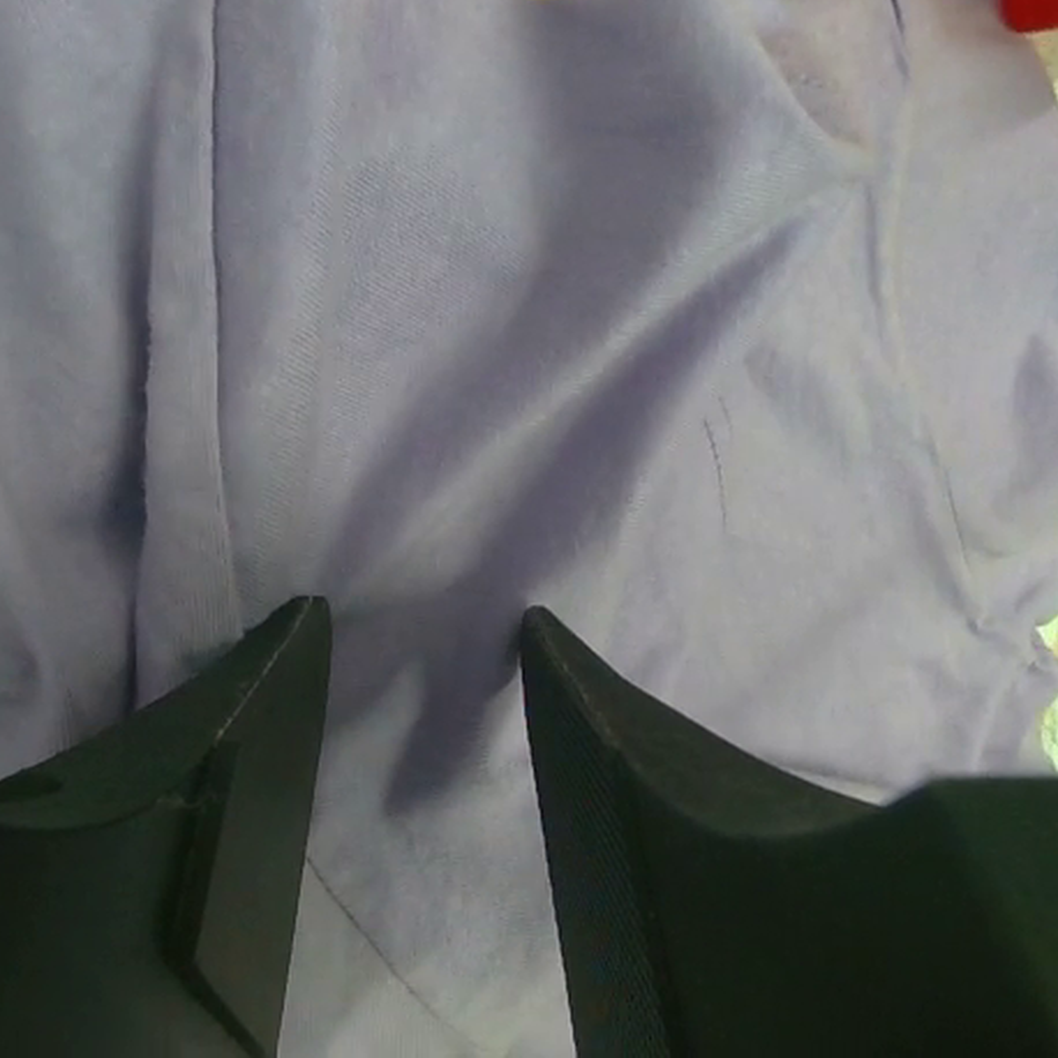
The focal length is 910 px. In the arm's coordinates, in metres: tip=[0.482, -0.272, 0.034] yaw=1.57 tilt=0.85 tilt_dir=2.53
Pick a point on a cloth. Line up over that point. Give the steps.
Cloth: pixel (162, 294)
Spot straight below the gripper: (381, 602)
Error right in the image ≈ -0.036 m
Error up in the image ≈ 0.052 m
Image right, in the arm's axes = (cos(yaw), sin(yaw)) = (cos(1.57), sin(1.57)) = (0.001, 1.000)
Image up, in the arm's axes = (-sin(yaw), cos(yaw)) = (-1.000, 0.001)
Move = error right × image right + error up × image up = -0.036 × (0.001, 1.000) + 0.052 × (-1.000, 0.001) = (-0.052, -0.036) m
Goal = tip + move = (0.482, -0.272) + (-0.052, -0.036) = (0.430, -0.308) m
Distance to move = √((-0.052)² + (-0.036)²) = 0.063 m
Already lined up (within 0.02 m)? 0.063 ≥ 0.02, so no
